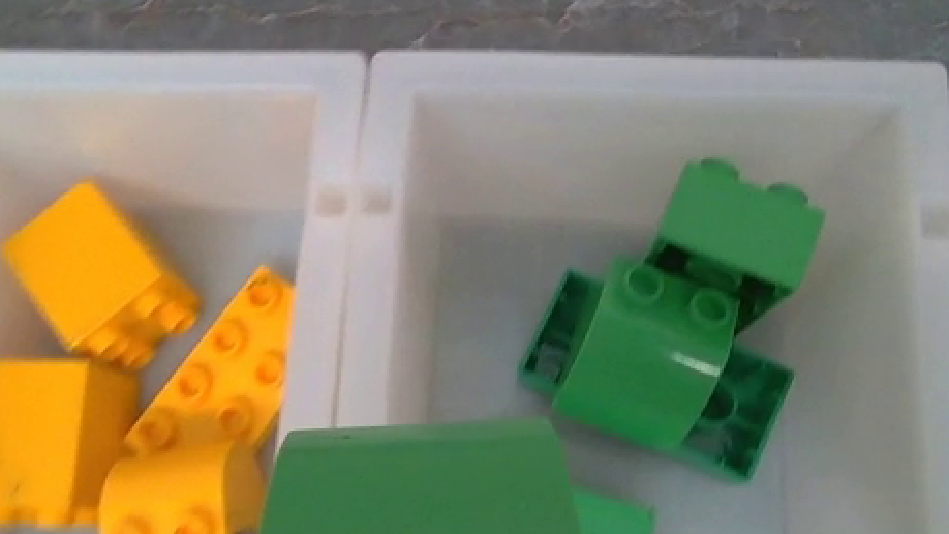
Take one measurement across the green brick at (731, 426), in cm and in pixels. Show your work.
True span ≈ 3.2 cm
Edge pixels: (709, 471), (766, 358)
Span in pixels = √((766 - 709)² + (471 - 358)²) = 127 px
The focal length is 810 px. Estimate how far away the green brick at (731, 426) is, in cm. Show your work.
Distance = focal length · true span / span in pixels = 810 · 3.2 / 127 = 20.4 cm
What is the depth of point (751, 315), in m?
0.19
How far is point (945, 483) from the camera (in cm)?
14.6
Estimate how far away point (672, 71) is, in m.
0.17
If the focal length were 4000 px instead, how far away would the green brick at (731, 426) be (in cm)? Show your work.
Distance = focal length · true span / span in pixels = 4000 · 3.2 / 127 = 100.8 cm
